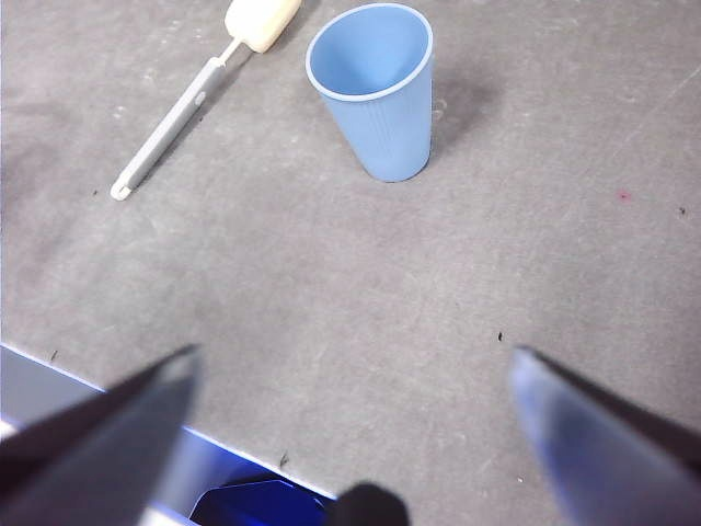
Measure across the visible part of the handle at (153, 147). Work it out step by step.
True size ~ 16.6 cm
Edges: (114, 197), (222, 61)
Size in pixels = sqrt((222 - 114)**2 + (197 - 61)**2) = 174 px
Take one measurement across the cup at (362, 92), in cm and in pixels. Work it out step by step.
True size ~ 7.3 cm
Edges: (319, 92), (431, 92)
Size in pixels = 431 - 319 = 112 px
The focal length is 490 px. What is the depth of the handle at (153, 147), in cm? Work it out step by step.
Distance from the camera = focal length * true size / size in pixels = 490 * 16.6 / 174 = 46.7 cm
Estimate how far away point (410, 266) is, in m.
0.361
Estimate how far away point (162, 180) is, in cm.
45.6
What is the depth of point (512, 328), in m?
0.325
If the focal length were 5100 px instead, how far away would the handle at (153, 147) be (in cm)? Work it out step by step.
Distance from the camera = focal length * true size / size in pixels = 5100 * 16.6 / 174 = 486.6 cm
